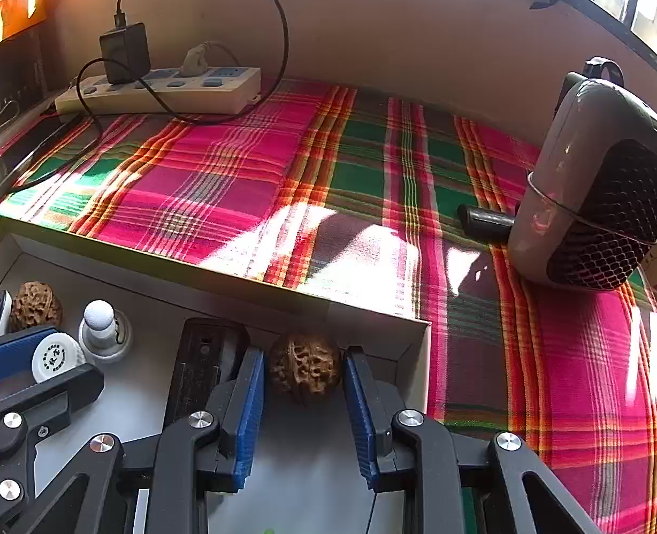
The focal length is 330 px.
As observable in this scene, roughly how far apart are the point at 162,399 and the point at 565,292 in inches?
9.61

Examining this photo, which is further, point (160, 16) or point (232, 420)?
point (160, 16)

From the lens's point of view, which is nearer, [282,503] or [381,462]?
[381,462]

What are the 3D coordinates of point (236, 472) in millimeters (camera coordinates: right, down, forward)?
(-21, 48, 64)

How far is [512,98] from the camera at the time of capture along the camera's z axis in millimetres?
308

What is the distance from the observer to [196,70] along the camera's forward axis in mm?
273

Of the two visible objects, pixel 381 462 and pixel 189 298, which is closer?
pixel 381 462

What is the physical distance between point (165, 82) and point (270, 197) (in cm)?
20.4

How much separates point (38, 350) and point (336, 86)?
1.205 feet

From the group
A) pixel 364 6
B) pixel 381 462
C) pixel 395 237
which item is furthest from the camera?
pixel 364 6

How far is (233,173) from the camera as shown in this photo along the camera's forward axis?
0.214 m

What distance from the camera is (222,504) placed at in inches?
3.67

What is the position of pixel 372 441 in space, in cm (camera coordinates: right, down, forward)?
(1.2, 4.3, 7.3)

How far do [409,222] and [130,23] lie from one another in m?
0.440

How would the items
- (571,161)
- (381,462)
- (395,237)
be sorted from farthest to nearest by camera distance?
(395,237) > (571,161) > (381,462)

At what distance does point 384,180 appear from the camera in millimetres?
228

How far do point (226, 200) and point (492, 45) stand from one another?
0.328m

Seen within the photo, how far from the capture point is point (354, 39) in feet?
0.993

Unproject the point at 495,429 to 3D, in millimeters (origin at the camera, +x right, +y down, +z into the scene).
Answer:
(79, 73, 124)

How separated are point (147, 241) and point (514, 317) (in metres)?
0.214

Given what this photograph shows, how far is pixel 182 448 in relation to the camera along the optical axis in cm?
6.3

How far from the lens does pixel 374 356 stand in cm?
13.7

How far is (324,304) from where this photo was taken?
0.116 metres
